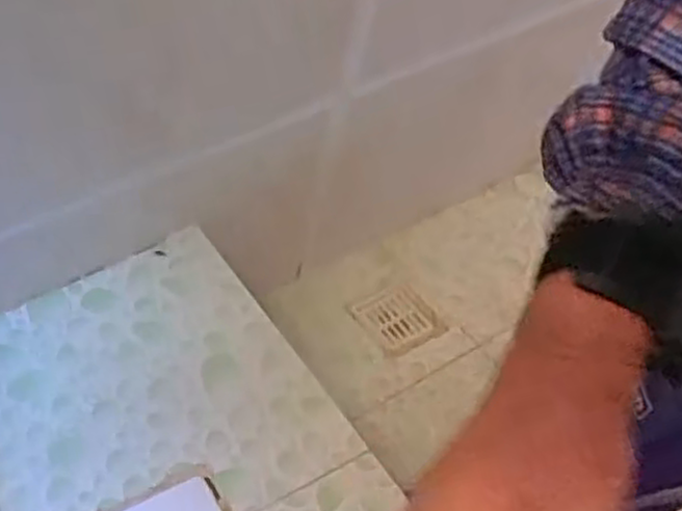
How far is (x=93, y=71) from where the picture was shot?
55.9cm

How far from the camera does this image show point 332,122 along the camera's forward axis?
0.79 m

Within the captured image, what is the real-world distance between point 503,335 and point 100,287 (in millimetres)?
522

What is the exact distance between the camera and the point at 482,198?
3.868 ft

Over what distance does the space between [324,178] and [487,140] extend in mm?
300

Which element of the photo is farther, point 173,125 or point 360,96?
point 360,96

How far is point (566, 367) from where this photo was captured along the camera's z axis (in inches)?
11.20

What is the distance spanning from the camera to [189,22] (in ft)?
1.87

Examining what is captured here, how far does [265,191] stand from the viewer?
0.79 meters

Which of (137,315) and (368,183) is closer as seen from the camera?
(137,315)

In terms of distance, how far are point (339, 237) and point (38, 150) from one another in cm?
45.5

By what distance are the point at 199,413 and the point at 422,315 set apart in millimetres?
428

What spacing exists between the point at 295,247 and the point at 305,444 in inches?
11.88

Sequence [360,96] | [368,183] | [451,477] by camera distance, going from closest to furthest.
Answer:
[451,477], [360,96], [368,183]

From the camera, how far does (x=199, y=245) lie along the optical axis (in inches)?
29.45

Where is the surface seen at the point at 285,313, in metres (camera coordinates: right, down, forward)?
(-0.070, 0.072, 0.946)

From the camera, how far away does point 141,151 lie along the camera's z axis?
64.0 cm

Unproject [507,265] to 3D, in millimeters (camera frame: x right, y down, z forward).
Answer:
(213, 18, 1065)

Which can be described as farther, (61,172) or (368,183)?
(368,183)

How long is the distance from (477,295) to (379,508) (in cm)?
45.6

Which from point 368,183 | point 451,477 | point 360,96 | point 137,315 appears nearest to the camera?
point 451,477

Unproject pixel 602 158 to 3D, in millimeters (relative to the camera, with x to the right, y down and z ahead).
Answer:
(98, -35, 324)

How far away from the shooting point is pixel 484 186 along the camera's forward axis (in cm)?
114.8
